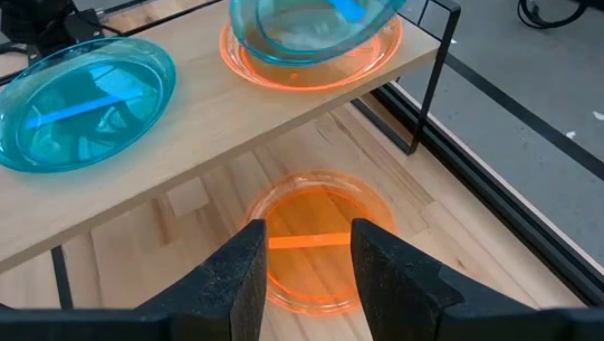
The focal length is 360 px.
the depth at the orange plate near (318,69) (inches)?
That's 12.1 inches.
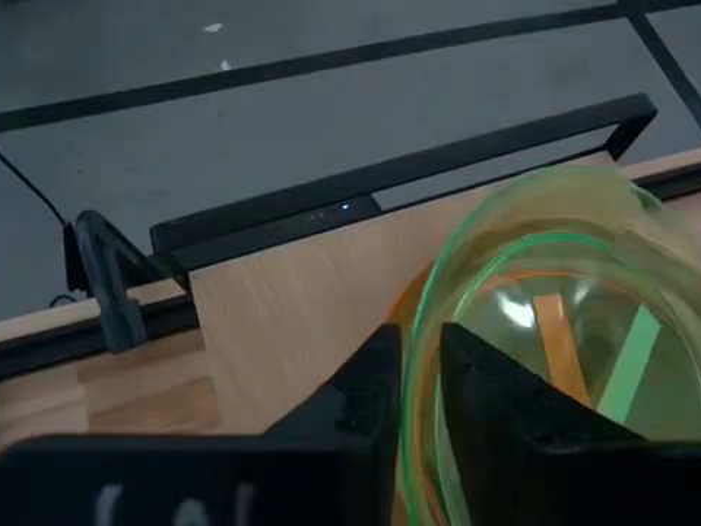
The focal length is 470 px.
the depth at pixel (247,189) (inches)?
That's 50.1 inches.
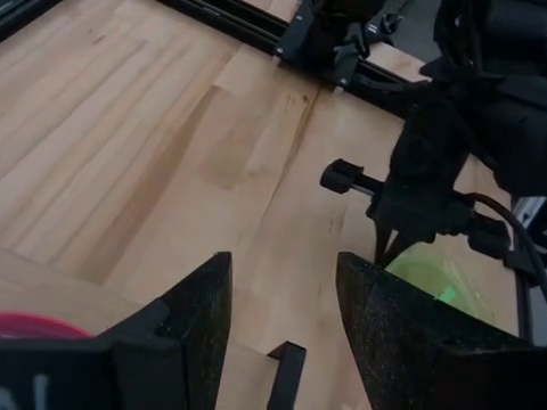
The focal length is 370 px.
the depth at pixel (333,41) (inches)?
That's 21.6 inches.
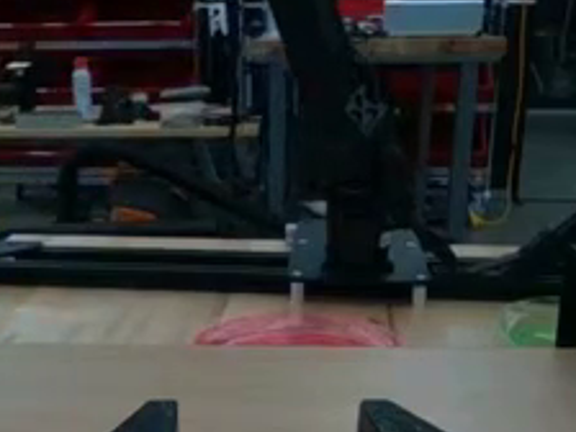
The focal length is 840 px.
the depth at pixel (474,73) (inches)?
That's 103.9 inches.
